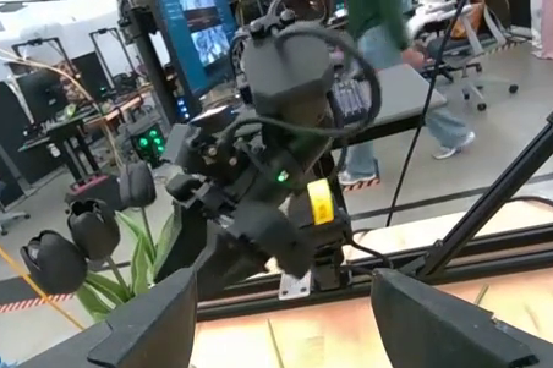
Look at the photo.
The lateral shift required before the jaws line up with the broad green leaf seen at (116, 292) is 11.9 centimeters to the left.
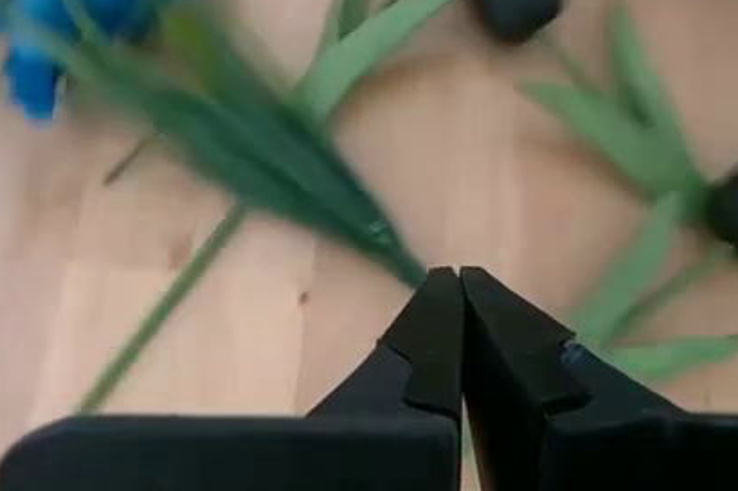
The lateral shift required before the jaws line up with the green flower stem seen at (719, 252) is 10.4 centimeters to the right.
